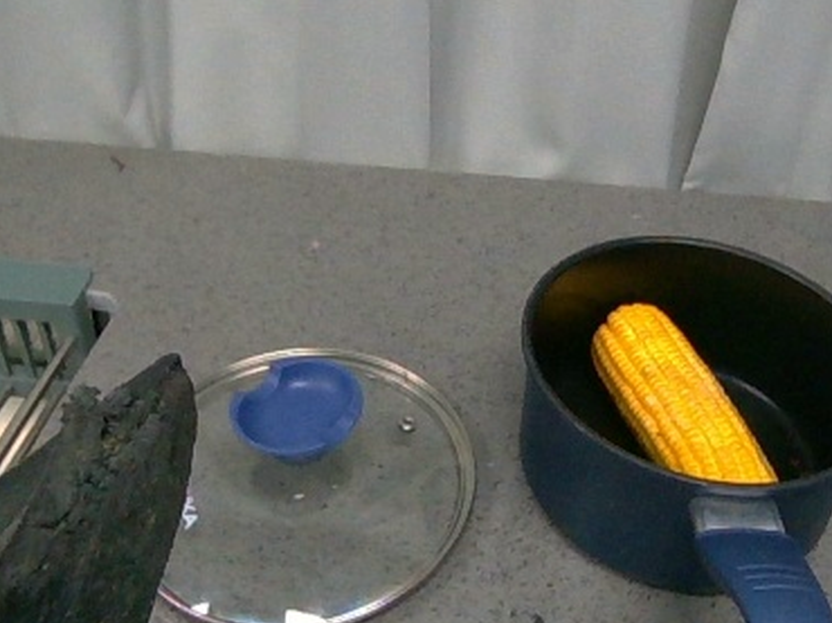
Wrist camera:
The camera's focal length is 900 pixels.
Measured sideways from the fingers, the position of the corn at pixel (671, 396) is 8.2cm to the right.
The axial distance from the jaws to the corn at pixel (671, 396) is 24.9cm.
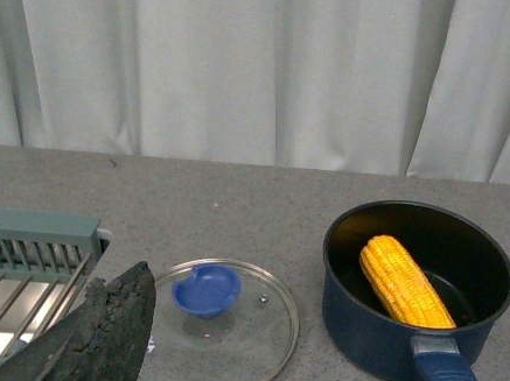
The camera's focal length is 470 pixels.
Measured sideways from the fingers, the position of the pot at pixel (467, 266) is 15.7cm to the right.
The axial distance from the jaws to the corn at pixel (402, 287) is 24.5cm.
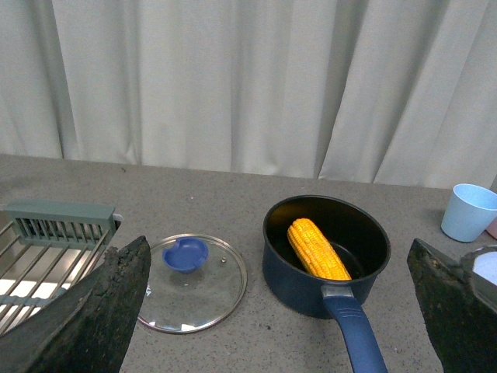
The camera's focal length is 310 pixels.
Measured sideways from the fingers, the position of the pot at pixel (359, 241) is 16.0cm to the right.
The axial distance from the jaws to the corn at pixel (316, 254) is 24.2cm.
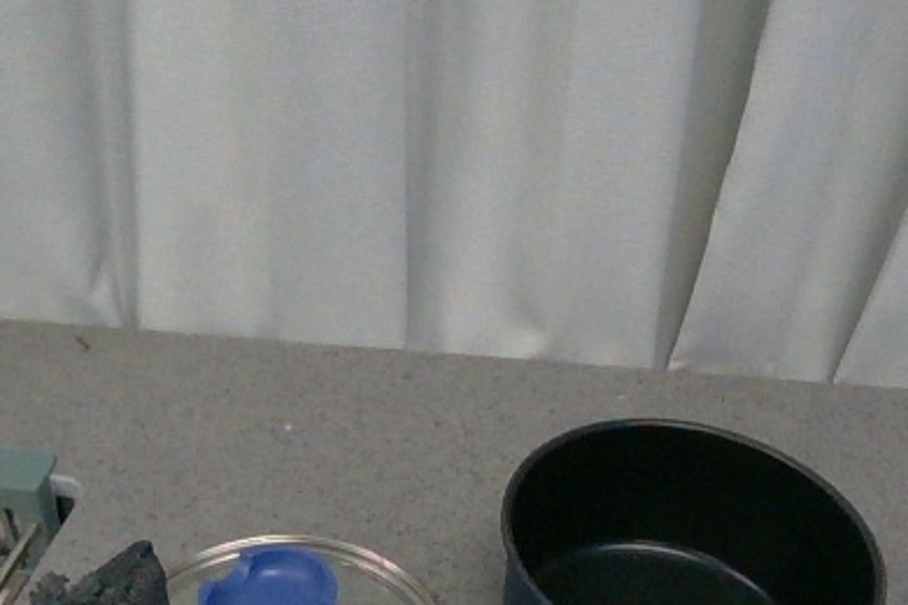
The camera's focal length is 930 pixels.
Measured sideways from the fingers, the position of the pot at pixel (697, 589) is 11.7cm to the right.
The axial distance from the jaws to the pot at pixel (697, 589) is 30.3cm.
